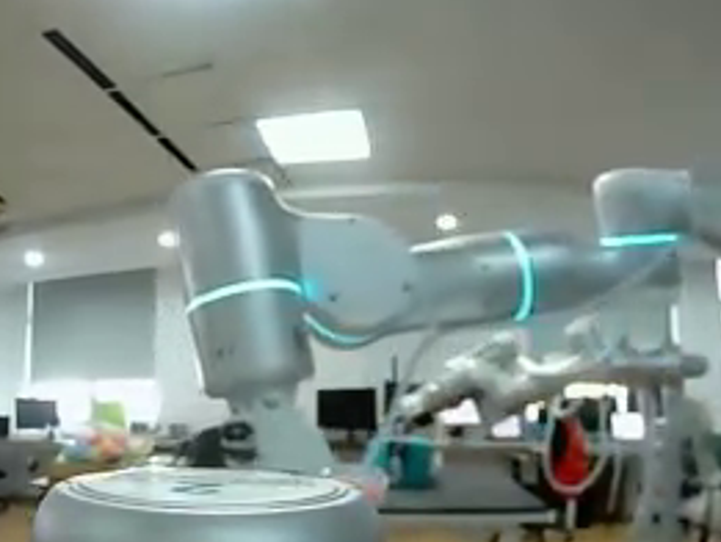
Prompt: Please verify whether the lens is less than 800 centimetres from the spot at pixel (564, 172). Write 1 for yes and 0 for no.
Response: 1

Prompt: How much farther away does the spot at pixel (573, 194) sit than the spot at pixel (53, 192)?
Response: 68 centimetres

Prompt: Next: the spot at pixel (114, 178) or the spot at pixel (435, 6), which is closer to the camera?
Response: the spot at pixel (435, 6)

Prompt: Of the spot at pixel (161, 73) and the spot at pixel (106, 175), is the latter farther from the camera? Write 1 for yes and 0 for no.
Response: 1

